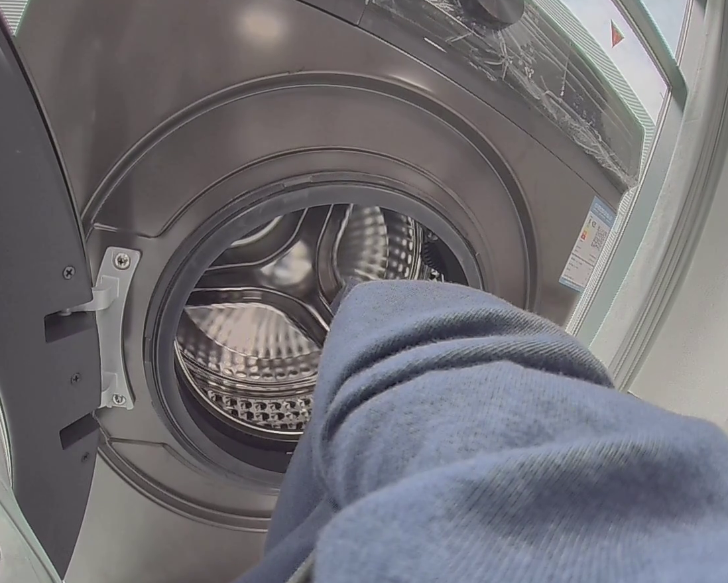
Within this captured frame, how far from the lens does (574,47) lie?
0.918 ft

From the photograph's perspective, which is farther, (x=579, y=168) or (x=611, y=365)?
(x=611, y=365)

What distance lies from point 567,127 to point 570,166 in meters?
0.04

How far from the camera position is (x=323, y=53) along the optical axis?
211 millimetres

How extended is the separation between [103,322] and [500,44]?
378mm

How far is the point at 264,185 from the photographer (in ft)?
0.79

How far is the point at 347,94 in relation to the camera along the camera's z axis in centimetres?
23.0

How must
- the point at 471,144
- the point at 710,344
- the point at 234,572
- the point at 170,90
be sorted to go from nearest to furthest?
the point at 170,90 → the point at 471,144 → the point at 234,572 → the point at 710,344

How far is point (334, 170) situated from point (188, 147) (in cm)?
10.3

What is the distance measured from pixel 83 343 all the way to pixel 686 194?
2.49m

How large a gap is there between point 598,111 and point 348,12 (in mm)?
290

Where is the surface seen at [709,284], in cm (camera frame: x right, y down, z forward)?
(218.8, -9.8, 157.0)

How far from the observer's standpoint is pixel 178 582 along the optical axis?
32.9 cm

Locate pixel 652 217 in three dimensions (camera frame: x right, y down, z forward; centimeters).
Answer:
(153.0, -43.5, 147.0)

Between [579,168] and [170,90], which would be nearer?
[170,90]

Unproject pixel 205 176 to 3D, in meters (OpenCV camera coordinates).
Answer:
(-0.109, -0.079, 0.223)

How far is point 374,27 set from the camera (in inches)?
8.32

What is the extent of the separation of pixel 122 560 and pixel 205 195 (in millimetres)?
415

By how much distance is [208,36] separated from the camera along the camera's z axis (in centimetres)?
18.4

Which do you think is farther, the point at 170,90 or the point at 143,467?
the point at 143,467

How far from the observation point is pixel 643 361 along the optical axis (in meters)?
1.88

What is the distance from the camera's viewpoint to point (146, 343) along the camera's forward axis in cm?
24.0

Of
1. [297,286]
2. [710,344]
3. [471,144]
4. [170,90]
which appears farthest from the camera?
[710,344]
